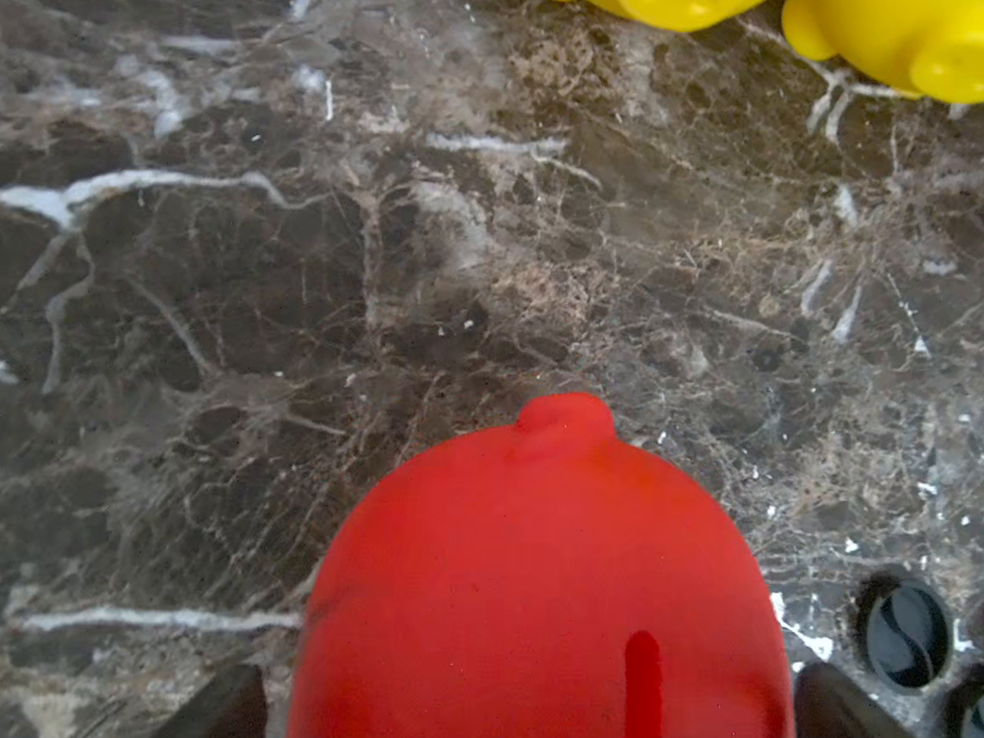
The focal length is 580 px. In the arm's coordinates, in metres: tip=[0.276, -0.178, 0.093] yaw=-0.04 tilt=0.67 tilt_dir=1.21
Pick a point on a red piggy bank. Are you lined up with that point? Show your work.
Red piggy bank: at (536, 641)
Spot straight below the gripper: (525, 696)
Offset right in the picture ≈ 0.000 m
Offset up in the picture ≈ 0.011 m
Picture right, in the arm's axes = (cos(yaw), sin(yaw)) = (cos(-0.04), sin(-0.04)) = (0.999, -0.040)
Picture up, in the arm's axes = (-sin(yaw), cos(yaw)) = (0.040, 0.999)
Move = offset right × picture right + offset up × picture up = 0.000 × (0.999, -0.040) + 0.011 × (0.040, 0.999) = (0.000, 0.011) m
New position = tip + move = (0.276, -0.178) + (0.000, 0.011) = (0.276, -0.167) m
Distance to move = √(0.000² + 0.011²) = 0.011 m
Lined up (within 0.02 m)? 0.011 < 0.02, so yes
